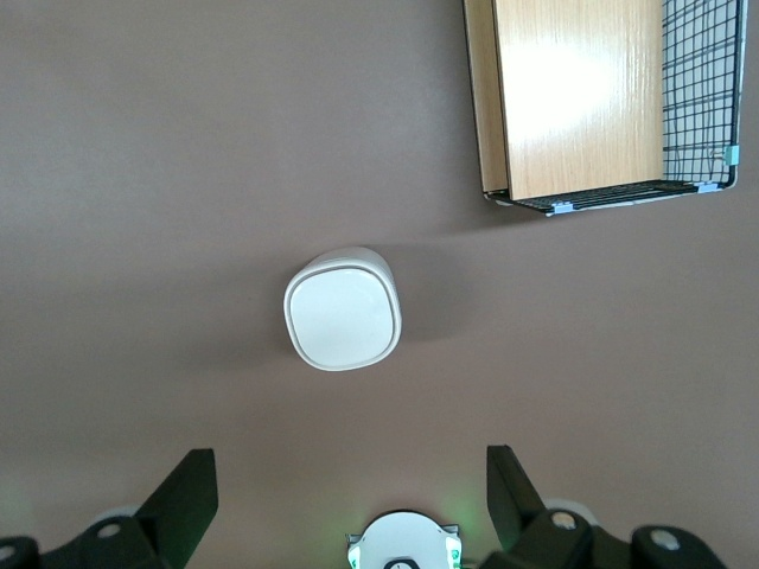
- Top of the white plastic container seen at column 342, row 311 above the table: 14.2 centimetres.
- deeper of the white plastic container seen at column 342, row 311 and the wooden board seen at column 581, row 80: The white plastic container.
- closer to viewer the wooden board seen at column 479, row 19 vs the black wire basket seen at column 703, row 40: The black wire basket.
